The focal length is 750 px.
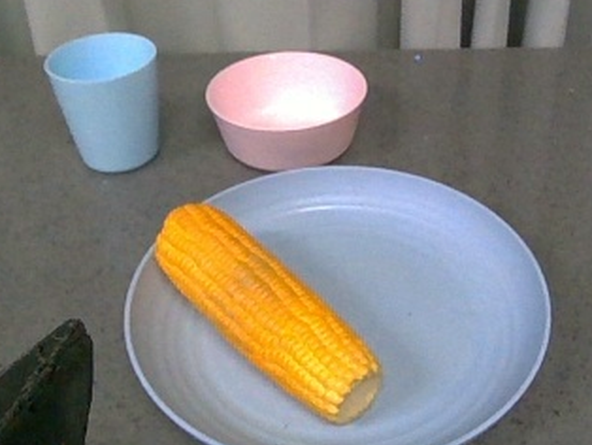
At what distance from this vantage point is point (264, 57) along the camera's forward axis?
2.005 feet

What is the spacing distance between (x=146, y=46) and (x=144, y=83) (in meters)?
0.043

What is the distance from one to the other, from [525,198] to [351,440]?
23.8 cm

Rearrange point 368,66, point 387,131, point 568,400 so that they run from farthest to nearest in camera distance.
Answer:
point 368,66 > point 387,131 > point 568,400

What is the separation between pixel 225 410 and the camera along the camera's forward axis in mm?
375

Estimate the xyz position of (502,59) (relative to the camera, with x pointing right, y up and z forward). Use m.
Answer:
(0.197, 0.156, 0.699)

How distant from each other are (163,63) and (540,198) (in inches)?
15.13

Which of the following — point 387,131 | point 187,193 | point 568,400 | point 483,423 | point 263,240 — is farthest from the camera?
point 387,131

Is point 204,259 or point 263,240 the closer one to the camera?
point 204,259

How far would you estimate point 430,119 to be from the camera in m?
0.609

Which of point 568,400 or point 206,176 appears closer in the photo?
point 568,400

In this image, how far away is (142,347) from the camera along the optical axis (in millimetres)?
389

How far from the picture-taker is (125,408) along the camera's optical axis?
38.9cm

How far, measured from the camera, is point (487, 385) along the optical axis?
0.372 meters

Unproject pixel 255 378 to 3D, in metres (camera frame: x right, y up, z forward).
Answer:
(-0.020, -0.079, 0.392)

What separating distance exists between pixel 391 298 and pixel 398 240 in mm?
52

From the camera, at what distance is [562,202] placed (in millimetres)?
511

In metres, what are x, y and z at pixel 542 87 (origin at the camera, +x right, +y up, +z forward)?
(0.219, 0.120, 0.650)

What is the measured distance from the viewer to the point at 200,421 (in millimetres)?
359

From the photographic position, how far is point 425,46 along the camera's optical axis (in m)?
0.706

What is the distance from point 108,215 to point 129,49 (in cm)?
13.3

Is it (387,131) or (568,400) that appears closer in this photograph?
(568,400)

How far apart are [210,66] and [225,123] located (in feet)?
0.591
